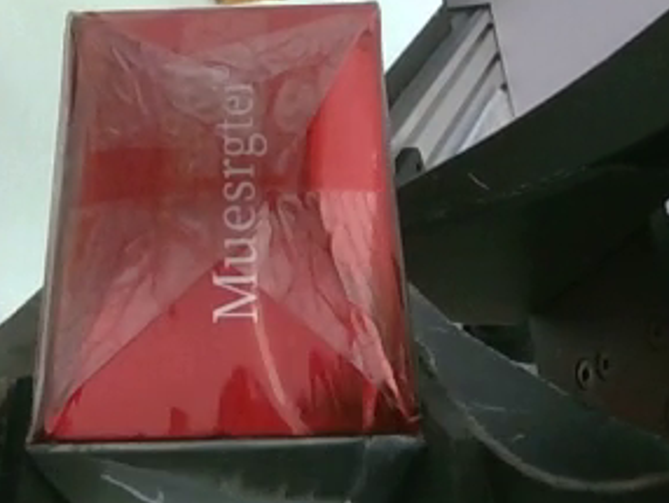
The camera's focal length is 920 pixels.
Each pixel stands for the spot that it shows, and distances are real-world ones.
I'd like to know the distance between pixel (x=443, y=256) and pixel (x=403, y=281). 0.087 m
Ranking pixel (x=265, y=185) and pixel (x=443, y=256) by distance from the camera, which comes out farther? Pixel (x=443, y=256)
Can you estimate how far pixel (x=263, y=12) is from pixel (x=249, y=52)? 0.006 m
What distance is pixel (x=263, y=12) from the camera at? 0.111 m
What distance is pixel (x=199, y=298) from the camera at? 0.095 m
